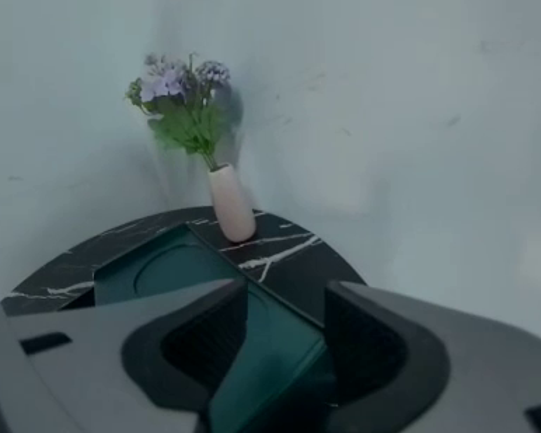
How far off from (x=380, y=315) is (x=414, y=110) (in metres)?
0.227

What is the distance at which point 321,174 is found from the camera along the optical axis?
0.303 meters

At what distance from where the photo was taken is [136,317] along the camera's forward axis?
0.070 m

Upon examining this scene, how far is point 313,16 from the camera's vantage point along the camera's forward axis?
186 mm

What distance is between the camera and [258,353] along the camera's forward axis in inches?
5.00

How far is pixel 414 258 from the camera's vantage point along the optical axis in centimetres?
27.3

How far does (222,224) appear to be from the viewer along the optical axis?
35.5 centimetres

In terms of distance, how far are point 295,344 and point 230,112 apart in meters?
0.358

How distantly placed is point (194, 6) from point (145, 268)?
1.435ft

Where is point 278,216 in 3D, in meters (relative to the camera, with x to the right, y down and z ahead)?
(0.014, 0.000, 0.401)

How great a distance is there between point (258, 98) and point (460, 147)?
0.288 m

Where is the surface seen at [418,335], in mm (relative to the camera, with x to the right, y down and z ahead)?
(45, 40, 56)

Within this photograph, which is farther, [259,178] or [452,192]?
[259,178]

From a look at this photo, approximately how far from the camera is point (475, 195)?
18.8cm

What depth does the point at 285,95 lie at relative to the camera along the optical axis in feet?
0.892

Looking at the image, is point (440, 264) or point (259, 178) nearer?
point (440, 264)

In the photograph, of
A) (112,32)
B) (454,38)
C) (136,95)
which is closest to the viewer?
(454,38)

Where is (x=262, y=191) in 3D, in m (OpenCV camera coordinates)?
(-0.015, -0.047, 0.399)

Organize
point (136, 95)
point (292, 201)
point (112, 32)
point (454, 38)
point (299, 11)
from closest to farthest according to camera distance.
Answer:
point (454, 38) → point (299, 11) → point (136, 95) → point (292, 201) → point (112, 32)

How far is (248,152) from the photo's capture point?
0.371m

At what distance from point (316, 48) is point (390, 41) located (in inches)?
3.67

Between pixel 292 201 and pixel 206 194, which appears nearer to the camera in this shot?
pixel 292 201

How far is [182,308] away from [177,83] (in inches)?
10.54
